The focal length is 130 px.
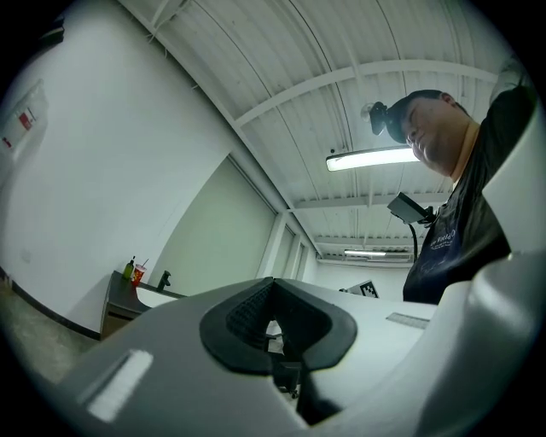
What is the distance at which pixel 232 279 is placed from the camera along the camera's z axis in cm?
172.9

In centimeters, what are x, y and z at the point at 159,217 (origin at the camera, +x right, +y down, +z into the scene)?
(-98.7, 0.8, 91.4)

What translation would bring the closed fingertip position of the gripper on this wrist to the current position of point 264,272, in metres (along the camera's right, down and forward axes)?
(-0.139, 0.938, 2.043)

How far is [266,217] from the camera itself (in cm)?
250.3

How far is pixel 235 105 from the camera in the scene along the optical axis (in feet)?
4.483

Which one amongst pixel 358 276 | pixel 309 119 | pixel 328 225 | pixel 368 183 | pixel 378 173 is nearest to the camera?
pixel 309 119

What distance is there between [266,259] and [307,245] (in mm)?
2097

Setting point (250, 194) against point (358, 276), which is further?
point (358, 276)

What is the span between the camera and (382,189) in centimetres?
175.5

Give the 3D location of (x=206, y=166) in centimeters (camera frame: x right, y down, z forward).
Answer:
(-74.6, -56.7, 130.7)

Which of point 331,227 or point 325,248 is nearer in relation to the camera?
point 331,227

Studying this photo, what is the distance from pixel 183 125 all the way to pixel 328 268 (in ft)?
18.555

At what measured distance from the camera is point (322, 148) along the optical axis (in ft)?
5.274

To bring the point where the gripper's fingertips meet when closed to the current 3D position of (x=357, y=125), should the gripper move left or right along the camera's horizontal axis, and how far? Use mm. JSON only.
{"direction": "right", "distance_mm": 1003}

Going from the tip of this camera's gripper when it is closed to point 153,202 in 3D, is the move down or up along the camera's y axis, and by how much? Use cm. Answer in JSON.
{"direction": "up", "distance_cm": 17.0}

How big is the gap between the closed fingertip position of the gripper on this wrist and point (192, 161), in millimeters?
1498

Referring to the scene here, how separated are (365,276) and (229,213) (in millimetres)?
4979

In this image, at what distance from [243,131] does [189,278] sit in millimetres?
1937

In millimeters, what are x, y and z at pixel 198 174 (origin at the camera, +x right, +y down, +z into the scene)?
(-790, -446, 1235)

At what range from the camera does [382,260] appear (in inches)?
136.78

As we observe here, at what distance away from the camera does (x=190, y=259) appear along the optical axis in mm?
1257

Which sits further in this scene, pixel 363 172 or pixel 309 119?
pixel 363 172

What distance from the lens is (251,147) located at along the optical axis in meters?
1.685

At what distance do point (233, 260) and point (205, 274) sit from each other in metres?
0.463

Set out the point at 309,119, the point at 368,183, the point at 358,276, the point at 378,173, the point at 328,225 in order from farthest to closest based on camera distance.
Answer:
the point at 358,276
the point at 328,225
the point at 368,183
the point at 378,173
the point at 309,119

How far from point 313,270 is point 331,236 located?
1586 mm

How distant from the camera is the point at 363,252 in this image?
323.6cm
